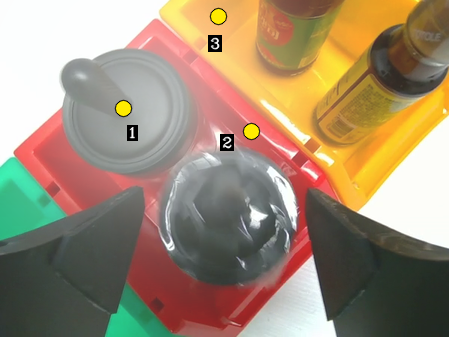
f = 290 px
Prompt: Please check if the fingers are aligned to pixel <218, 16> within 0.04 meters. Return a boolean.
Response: True

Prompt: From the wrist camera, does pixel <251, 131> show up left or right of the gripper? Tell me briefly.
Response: Right, that's it.

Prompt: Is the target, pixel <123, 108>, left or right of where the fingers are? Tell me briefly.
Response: From what I can see, left.

